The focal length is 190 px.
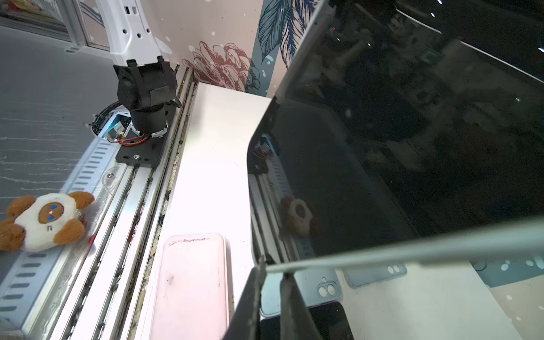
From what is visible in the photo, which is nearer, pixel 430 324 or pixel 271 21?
pixel 430 324

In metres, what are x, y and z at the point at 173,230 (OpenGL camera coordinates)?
(-0.165, -0.101, -0.323)

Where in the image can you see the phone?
(412, 147)

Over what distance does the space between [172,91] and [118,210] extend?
21.9 centimetres

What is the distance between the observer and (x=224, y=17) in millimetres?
560

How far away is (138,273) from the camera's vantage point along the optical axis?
27.9cm

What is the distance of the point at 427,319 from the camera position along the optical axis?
357mm

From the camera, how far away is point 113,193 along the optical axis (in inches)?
12.89

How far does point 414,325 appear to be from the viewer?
34.1cm

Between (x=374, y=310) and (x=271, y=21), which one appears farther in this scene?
(x=271, y=21)

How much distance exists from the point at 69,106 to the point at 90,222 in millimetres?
276

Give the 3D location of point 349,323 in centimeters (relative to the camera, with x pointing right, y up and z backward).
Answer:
(12.9, -23.9, -31.3)

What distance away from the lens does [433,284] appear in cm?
40.8

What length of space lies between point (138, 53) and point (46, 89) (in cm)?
30.0

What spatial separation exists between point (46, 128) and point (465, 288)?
921mm

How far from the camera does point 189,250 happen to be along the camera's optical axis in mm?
283

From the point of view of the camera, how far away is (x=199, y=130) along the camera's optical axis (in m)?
0.480
